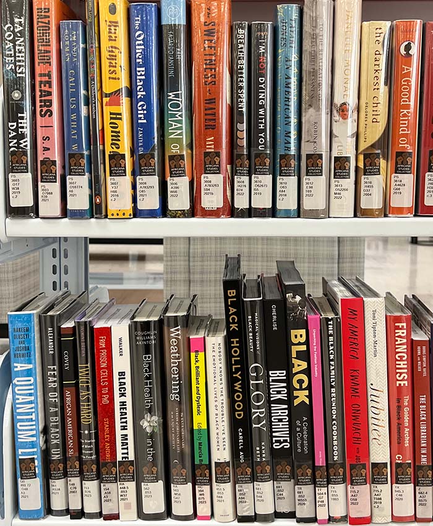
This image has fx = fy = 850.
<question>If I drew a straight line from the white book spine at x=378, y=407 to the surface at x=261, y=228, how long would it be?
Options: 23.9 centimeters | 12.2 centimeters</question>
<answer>23.9 centimeters</answer>
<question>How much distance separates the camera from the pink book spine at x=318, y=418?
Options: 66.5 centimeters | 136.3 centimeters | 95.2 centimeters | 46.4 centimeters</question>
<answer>95.2 centimeters</answer>
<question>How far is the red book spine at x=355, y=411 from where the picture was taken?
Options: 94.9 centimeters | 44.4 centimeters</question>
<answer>94.9 centimeters</answer>
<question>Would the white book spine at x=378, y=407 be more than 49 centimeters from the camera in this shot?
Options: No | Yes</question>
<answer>Yes</answer>
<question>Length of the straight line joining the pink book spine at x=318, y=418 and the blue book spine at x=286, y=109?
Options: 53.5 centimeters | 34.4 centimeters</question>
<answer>34.4 centimeters</answer>
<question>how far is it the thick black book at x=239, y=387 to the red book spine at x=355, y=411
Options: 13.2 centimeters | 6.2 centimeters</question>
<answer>13.2 centimeters</answer>
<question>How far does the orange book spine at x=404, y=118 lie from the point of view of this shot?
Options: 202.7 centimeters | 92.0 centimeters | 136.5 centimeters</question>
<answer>92.0 centimeters</answer>
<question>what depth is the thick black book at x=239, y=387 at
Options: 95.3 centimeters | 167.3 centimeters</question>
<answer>95.3 centimeters</answer>
